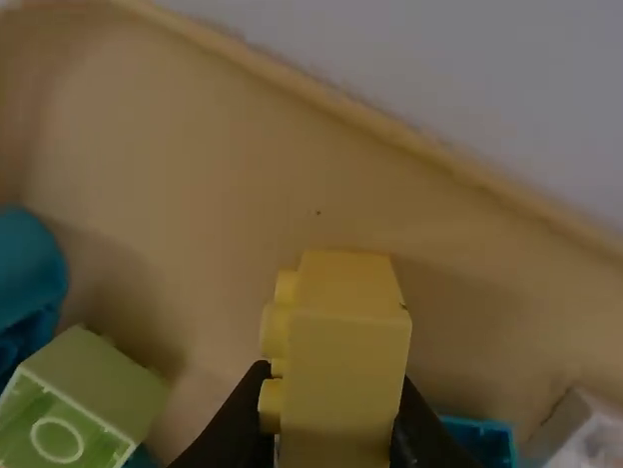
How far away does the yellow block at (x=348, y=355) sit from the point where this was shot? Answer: 6.1 cm
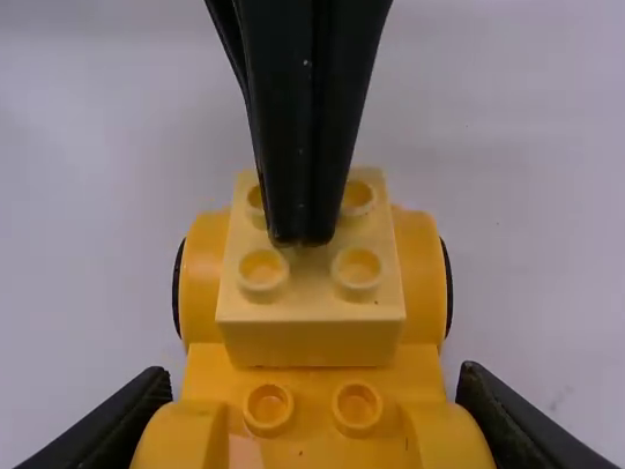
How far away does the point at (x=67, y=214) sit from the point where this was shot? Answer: 14.7 cm
